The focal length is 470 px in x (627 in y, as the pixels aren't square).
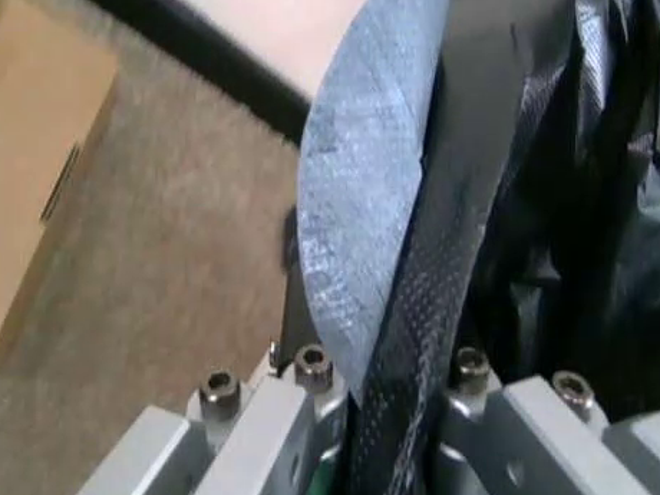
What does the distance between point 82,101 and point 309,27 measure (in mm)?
188

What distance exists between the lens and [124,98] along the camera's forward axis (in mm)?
403

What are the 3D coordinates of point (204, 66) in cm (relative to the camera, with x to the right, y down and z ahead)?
(-11.9, -12.9, 44.2)

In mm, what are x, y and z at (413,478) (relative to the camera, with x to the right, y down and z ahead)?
(17, 34, 92)

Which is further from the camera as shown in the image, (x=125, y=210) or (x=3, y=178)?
(x=125, y=210)

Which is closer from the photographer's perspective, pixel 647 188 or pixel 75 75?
pixel 647 188

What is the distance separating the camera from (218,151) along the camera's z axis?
44.1cm

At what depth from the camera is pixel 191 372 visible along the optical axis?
1.207ft

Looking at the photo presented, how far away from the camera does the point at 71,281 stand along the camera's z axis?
338 millimetres

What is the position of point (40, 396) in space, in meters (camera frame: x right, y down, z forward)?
(-0.194, 0.075, 0.306)

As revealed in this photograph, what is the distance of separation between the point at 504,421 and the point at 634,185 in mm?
129

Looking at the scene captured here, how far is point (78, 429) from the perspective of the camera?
312 mm

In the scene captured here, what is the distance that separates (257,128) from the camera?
471 millimetres

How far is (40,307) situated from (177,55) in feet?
0.695

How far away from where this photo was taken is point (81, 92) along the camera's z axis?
12.78 inches

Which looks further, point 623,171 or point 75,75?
point 75,75

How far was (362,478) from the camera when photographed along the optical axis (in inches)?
3.73

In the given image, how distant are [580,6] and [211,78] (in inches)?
14.29

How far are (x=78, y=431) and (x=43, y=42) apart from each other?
20.3 centimetres

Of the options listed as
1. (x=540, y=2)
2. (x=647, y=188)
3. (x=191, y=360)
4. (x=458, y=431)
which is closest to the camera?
(x=458, y=431)

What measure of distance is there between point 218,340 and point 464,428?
0.323 metres

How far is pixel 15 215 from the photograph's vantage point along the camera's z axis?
0.921ft

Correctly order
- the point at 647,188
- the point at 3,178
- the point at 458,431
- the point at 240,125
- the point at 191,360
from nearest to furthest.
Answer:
1. the point at 458,431
2. the point at 647,188
3. the point at 3,178
4. the point at 191,360
5. the point at 240,125
